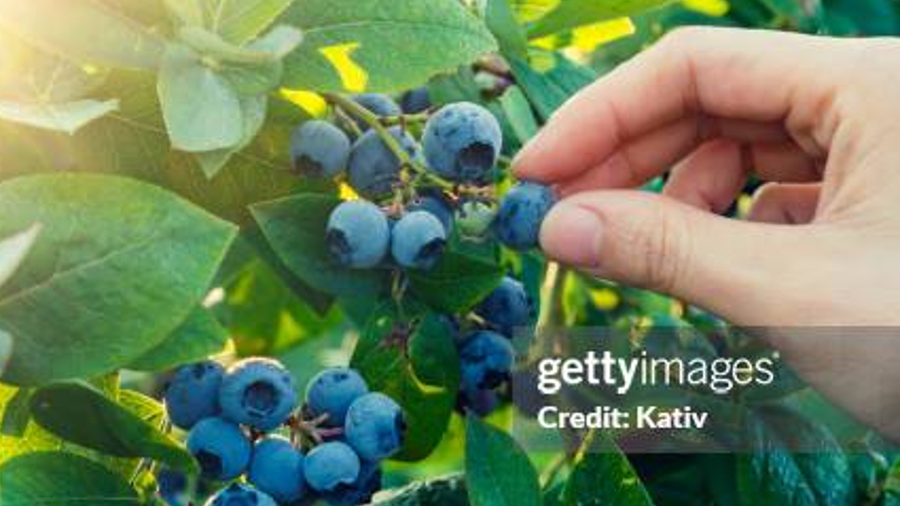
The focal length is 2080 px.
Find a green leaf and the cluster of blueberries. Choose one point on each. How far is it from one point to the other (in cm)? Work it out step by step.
Green leaf: pixel (94, 267), depth ≈ 39.2 cm
Cluster of blueberries: pixel (430, 208), depth ≈ 47.8 cm
Gap across the image ≈ 6.6 cm
Depth gap = 47.8 - 39.2 = 8.6 cm
Distance = √(gap across the image² + depth gap²) = √(6.6² + 8.6²) = 10.8 cm
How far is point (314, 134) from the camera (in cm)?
45.8
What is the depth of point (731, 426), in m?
0.52
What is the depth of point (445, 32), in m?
0.45
